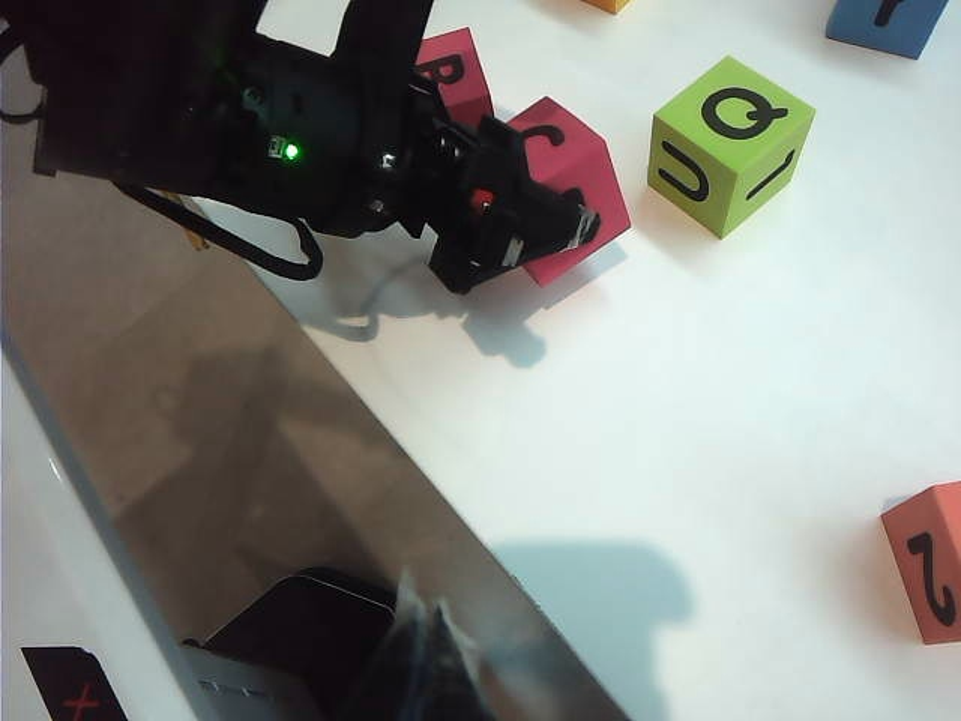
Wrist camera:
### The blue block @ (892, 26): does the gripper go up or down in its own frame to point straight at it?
Up

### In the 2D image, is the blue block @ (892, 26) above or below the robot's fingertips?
Above

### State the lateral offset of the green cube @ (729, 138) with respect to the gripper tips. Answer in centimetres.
Right: 11.1 cm

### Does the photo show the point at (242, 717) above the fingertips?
No

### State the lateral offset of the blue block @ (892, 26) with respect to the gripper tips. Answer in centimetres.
Right: 21.6 cm

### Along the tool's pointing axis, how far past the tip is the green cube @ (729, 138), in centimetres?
About 25.4 cm

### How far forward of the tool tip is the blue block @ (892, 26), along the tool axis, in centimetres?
About 34.3 cm

